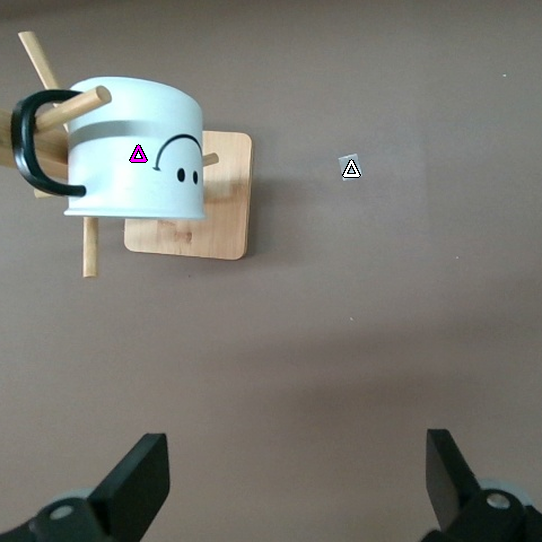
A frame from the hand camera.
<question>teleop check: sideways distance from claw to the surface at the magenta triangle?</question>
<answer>Left 98 mm.</answer>
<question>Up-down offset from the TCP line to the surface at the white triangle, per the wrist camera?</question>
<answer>Up 162 mm.</answer>
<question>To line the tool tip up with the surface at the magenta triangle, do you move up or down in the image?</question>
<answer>Up.</answer>
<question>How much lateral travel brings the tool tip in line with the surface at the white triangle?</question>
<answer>Right 40 mm.</answer>
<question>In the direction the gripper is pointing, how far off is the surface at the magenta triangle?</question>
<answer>Approximately 95 mm.</answer>
